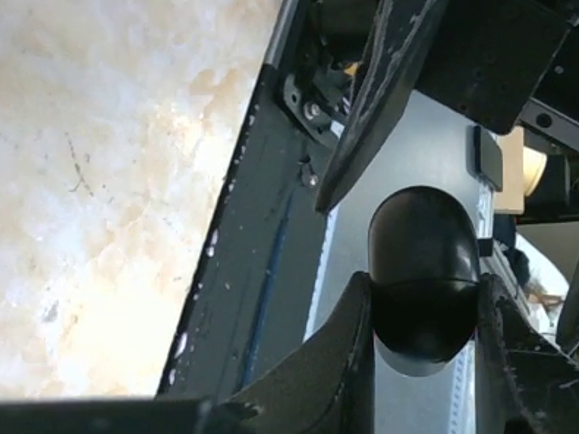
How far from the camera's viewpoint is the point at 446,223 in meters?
0.130

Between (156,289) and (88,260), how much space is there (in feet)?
0.154

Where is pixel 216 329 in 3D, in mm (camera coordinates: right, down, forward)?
(-42, 68, 405)

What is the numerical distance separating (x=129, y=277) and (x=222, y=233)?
7.7cm

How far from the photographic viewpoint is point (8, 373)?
0.294 meters

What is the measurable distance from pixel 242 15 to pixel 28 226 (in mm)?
219

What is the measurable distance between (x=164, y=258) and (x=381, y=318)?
25.8 cm

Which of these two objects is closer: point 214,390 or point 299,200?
point 214,390

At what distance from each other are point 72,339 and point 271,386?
25.4 cm

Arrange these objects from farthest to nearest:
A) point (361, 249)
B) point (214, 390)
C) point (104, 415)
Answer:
1. point (361, 249)
2. point (214, 390)
3. point (104, 415)

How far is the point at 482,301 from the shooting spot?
126 millimetres

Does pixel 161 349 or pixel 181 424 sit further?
pixel 161 349

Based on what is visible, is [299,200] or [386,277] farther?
[299,200]

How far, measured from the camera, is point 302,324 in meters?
0.479

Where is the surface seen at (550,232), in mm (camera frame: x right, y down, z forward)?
(1857, 114, 4282)

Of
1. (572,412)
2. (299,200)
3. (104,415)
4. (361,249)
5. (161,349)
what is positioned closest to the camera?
(104,415)

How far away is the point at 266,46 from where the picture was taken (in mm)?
473

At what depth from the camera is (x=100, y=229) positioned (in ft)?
1.113

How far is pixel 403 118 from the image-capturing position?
0.683 m

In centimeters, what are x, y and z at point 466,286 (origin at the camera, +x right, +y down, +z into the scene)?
(3.6, 1.4, 12.7)

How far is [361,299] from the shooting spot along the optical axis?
127mm

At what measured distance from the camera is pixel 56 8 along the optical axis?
0.325m

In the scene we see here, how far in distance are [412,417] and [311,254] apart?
253 mm
